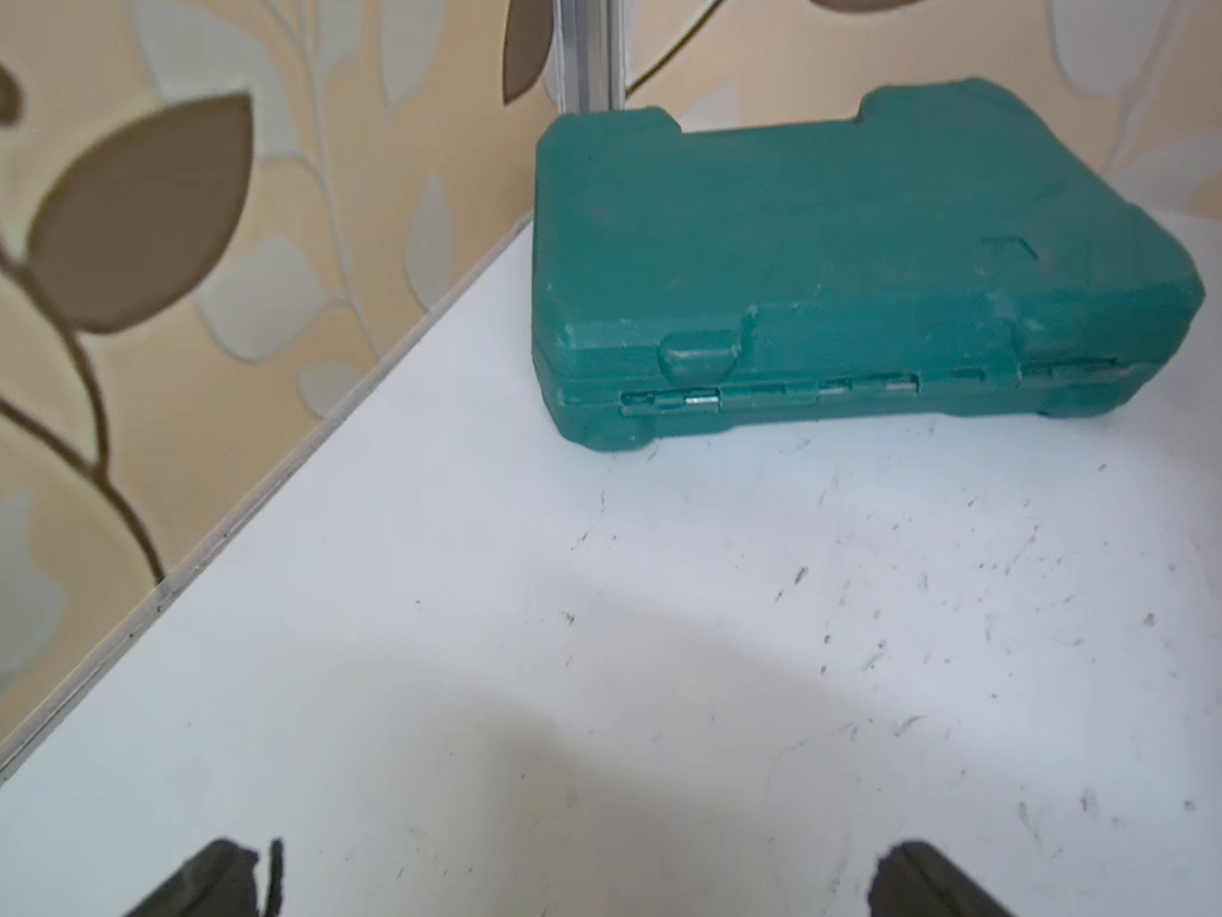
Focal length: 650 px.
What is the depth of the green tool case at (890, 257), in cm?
24.1
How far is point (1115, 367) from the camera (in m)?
0.24
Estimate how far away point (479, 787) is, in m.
0.19
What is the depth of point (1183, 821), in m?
0.17
